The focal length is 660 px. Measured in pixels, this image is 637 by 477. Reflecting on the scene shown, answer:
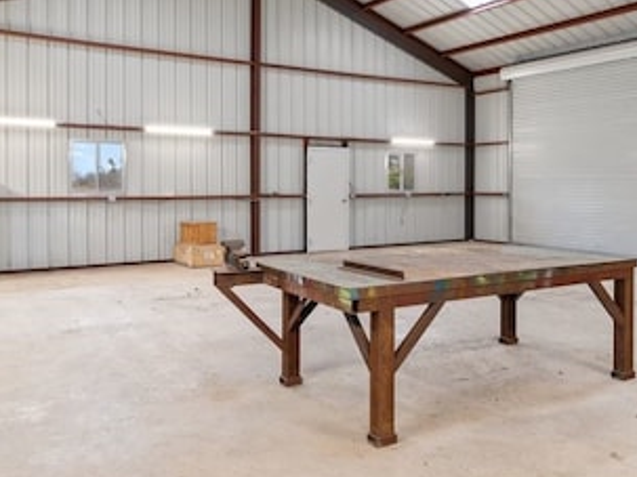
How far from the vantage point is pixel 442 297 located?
13.8 feet

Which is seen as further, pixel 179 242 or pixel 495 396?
pixel 179 242

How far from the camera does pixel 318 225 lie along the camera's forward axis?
14.2 metres

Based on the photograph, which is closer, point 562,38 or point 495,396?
point 495,396

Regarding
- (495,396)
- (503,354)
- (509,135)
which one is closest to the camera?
(495,396)

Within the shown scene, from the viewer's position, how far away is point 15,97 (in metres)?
10.9

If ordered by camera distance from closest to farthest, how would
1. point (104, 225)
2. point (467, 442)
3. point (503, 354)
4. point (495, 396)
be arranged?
1. point (467, 442)
2. point (495, 396)
3. point (503, 354)
4. point (104, 225)

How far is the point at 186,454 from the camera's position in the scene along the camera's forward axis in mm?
3882

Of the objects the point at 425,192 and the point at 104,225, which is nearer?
the point at 104,225

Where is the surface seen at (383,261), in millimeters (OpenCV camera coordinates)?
(490, 160, 4925)

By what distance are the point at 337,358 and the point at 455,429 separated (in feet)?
5.75

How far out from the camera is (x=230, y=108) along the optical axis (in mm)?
12968

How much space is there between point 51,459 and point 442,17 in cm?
1239

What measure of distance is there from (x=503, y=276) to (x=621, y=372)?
1.56 m

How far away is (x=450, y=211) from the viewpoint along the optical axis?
1629 centimetres

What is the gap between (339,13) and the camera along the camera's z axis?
46.4 ft

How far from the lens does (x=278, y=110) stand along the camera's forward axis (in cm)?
1353

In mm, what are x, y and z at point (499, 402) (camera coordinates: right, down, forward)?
(1276, 1138, 4723)

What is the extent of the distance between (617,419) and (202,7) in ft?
35.3

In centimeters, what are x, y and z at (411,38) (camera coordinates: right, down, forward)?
(219, -473, 1510)

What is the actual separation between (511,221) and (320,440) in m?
12.3

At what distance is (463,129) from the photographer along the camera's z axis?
1621 centimetres

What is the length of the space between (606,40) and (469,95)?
12.6 ft
